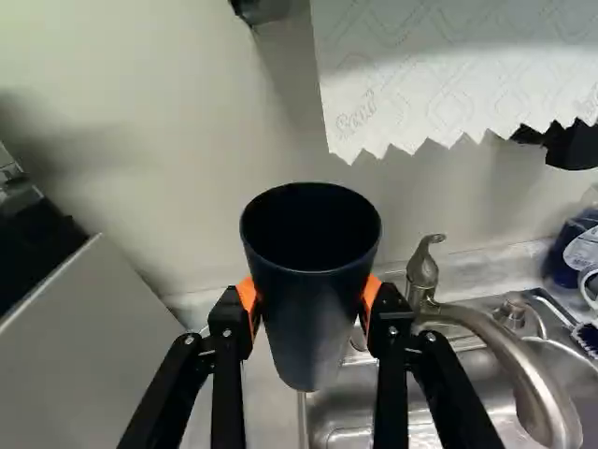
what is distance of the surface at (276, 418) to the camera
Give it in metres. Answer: about 0.376 metres
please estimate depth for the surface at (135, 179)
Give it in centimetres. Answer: about 35.8 centimetres
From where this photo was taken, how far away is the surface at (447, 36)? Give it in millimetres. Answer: about 133 millimetres
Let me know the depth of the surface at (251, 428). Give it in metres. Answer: about 0.371 metres
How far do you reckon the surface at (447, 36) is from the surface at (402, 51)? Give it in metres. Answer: about 0.029 metres
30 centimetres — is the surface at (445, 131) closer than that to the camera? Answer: yes
